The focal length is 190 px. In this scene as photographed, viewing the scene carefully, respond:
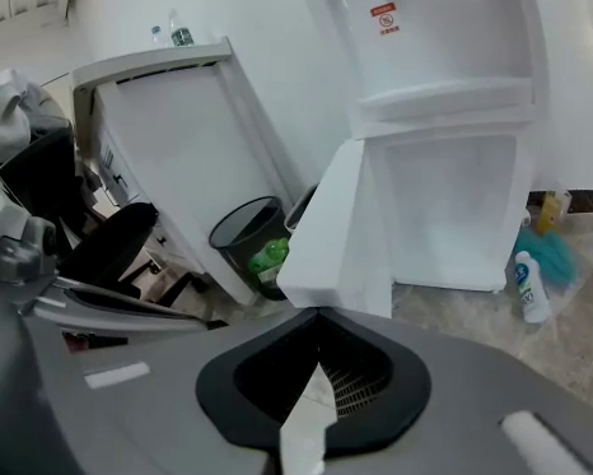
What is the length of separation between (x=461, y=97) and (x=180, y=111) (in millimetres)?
636

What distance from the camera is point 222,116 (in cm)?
55.2

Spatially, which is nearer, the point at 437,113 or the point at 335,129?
the point at 437,113

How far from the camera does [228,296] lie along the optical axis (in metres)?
0.722

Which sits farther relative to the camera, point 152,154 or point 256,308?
point 256,308

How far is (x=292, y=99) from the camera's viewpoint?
1.664ft

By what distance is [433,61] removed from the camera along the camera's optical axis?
0.149 m

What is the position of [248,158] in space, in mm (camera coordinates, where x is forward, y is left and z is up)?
(663, 180, 284)

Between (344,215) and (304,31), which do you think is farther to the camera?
(304,31)

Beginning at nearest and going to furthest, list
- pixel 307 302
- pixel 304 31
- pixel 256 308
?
pixel 307 302
pixel 304 31
pixel 256 308

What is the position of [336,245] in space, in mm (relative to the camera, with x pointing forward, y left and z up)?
(123, -26, -5)

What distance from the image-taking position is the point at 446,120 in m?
0.170

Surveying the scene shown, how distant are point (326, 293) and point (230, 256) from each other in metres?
0.501

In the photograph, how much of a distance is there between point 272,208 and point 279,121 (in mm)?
340

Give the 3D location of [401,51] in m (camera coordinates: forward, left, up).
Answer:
(0.161, -0.135, 0.244)

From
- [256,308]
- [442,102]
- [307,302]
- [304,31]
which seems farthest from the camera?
[256,308]

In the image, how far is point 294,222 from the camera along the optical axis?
535 millimetres

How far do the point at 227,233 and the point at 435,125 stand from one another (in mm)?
604

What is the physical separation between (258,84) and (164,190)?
43.9cm

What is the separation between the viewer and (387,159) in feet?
0.888

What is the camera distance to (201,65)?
0.447 meters

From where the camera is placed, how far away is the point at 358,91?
8.52 inches

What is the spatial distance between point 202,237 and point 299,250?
476 mm
